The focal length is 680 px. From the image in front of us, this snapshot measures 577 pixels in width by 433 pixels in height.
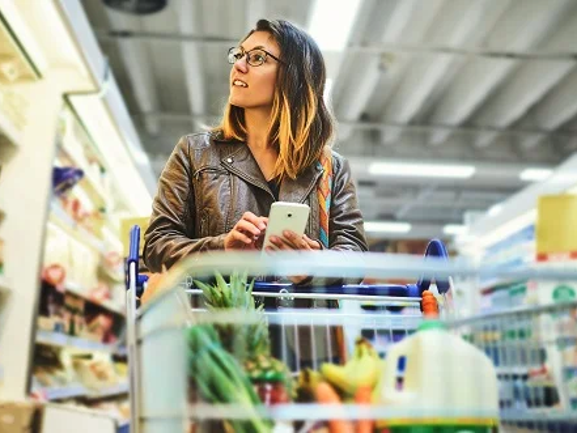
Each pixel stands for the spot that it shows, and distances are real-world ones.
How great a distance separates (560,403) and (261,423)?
16.9 inches

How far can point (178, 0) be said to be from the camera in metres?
6.29

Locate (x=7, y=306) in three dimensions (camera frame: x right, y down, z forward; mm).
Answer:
(-1328, 426, 3185)

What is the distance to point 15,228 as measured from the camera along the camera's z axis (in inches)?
130

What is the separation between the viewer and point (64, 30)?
3.17 m

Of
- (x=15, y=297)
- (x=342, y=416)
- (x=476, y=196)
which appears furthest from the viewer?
(x=476, y=196)

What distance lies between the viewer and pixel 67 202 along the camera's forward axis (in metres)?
4.06

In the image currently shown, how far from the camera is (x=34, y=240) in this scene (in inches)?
130

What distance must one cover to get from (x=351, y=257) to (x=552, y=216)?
4.25 metres

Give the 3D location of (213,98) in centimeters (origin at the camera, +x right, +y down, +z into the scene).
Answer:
(-105, -165, 952)

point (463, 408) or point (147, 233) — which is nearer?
point (463, 408)

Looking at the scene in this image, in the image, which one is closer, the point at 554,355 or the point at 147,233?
the point at 554,355

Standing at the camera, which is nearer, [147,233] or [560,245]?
[147,233]

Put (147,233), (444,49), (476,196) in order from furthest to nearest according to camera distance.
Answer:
(476,196) → (444,49) → (147,233)

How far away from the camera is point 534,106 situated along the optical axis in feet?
31.8

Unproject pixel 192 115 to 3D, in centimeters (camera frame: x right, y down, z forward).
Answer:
(-132, -139, 935)

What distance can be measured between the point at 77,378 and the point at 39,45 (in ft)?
7.25

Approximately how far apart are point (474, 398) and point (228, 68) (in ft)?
25.5

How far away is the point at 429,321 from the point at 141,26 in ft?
22.5

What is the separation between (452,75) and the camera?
8454 millimetres

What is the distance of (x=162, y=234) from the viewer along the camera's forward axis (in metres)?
1.65

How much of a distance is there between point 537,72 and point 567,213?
148 inches

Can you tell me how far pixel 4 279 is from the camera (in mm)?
3187
